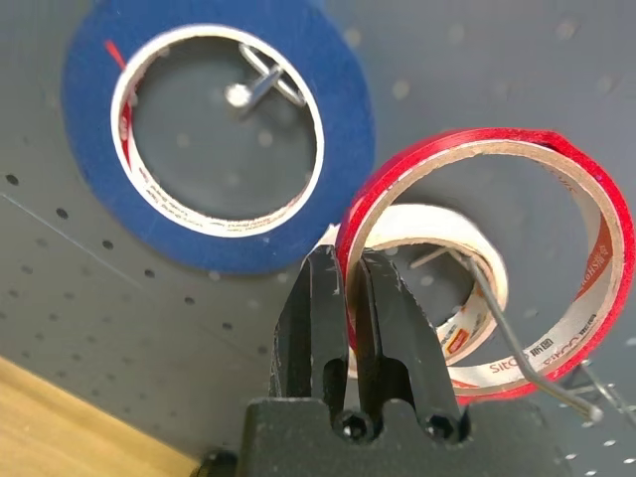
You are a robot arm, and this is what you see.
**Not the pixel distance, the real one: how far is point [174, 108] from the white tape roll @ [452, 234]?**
4.8 inches

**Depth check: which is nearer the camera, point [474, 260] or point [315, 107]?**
Point [315, 107] is nearer the lens.

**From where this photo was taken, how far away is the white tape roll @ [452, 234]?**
Depth: 6.4 inches.

